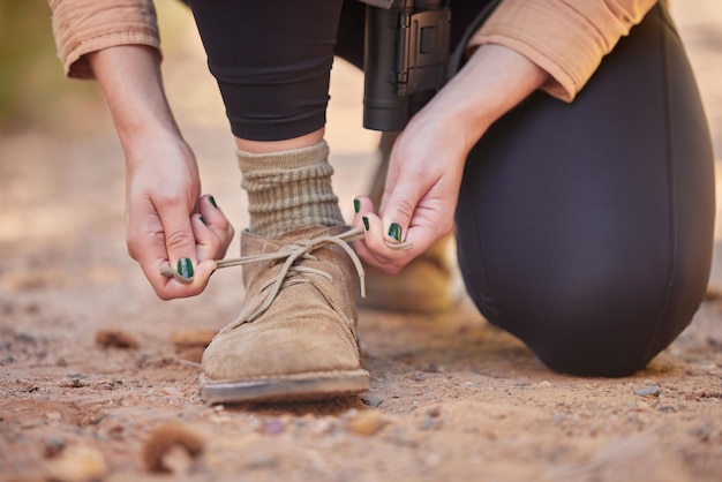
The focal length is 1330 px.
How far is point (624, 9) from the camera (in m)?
0.968
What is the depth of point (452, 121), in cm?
94.3
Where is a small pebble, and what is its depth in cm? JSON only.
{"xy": [115, 339], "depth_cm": 110.8}
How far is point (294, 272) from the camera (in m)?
0.919
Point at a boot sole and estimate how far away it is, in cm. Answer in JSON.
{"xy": [286, 388], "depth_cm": 82.0}
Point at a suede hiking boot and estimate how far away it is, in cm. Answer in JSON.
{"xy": [291, 323], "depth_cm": 86.6}
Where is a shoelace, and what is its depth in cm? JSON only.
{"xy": [290, 266], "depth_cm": 91.7}
